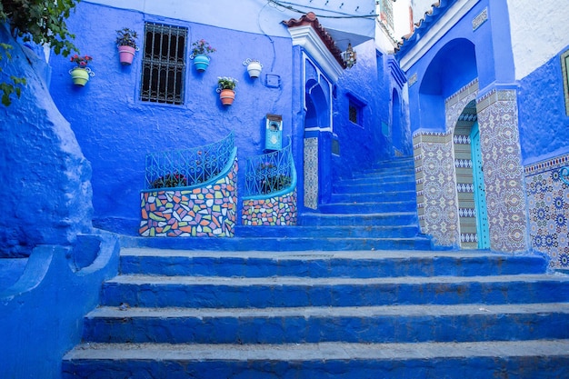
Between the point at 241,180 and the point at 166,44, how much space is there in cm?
293

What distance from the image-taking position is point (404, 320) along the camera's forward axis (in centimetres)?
321

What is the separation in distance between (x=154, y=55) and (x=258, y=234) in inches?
156

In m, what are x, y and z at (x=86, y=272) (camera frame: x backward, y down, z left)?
(-3.16, 0.65, 1.55)

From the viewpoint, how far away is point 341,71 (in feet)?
33.3

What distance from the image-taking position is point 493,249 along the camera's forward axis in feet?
15.9

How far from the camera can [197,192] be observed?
600 centimetres

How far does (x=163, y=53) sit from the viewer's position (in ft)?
24.8

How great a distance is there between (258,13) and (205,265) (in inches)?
241

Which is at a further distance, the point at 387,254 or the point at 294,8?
the point at 294,8

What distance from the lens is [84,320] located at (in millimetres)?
3023

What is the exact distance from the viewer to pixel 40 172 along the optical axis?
11.7 ft

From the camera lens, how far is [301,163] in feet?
26.9

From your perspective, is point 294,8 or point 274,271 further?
point 294,8

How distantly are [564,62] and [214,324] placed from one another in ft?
13.0

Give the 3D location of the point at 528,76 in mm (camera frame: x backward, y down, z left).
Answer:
(-4371, -1219, -2639)

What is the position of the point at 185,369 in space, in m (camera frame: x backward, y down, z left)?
(-2.69, 1.20, 0.66)

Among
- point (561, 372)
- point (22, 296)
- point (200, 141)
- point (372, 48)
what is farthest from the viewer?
point (372, 48)

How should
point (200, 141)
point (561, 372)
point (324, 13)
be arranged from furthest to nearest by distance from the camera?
point (324, 13) > point (200, 141) > point (561, 372)

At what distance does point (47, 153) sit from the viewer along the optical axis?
3615 millimetres

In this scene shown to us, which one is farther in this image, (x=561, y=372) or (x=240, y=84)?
(x=240, y=84)

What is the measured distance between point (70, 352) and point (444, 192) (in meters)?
4.94

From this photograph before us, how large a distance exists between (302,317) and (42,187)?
2.50 m
